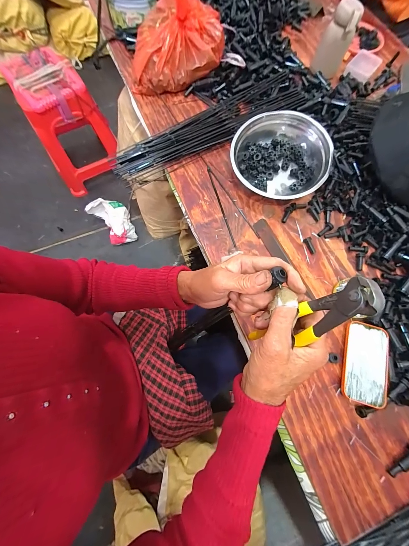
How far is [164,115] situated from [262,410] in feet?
2.364

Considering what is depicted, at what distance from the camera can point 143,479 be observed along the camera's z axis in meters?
0.689

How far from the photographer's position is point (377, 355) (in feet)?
1.364

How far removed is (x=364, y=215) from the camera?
1.700 feet

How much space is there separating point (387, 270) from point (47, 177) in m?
1.771

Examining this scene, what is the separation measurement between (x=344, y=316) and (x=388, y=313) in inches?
14.79

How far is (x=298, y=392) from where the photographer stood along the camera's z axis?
405mm

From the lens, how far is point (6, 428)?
0.549 feet

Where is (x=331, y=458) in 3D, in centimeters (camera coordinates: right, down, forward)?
(22.1, 32.4, 37.4)

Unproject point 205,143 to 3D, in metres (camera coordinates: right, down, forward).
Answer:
(0.003, -0.333, 0.569)

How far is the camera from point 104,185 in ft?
4.671

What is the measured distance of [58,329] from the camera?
0.247 metres

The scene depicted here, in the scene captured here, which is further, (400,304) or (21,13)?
(21,13)

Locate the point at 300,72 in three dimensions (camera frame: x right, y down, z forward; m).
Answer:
(0.286, -0.597, 0.658)

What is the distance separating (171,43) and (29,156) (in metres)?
1.381

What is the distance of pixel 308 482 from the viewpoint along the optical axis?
38.0 centimetres

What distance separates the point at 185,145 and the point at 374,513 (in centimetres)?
81.8

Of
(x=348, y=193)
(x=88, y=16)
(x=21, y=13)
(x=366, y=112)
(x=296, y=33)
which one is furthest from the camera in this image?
(x=88, y=16)

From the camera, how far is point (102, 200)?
48.90 inches

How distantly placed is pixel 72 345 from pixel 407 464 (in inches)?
22.34

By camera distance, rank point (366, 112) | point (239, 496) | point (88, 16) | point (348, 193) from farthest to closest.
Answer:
point (88, 16) → point (366, 112) → point (348, 193) → point (239, 496)

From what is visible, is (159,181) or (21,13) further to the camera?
(21,13)

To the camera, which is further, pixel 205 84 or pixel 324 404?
pixel 205 84
